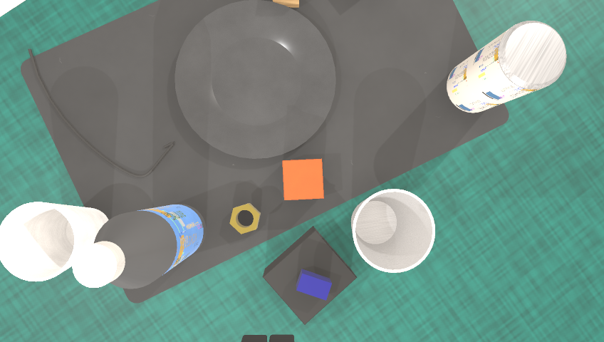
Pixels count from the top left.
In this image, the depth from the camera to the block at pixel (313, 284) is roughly 38.5 centimeters.
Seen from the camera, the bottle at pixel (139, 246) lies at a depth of 28.3 centimeters.
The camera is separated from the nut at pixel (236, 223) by 42.9 centimeters.
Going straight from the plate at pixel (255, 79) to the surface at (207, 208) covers 16.9 centimeters.
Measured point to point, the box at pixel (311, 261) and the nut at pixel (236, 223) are 9.9 centimeters apart.
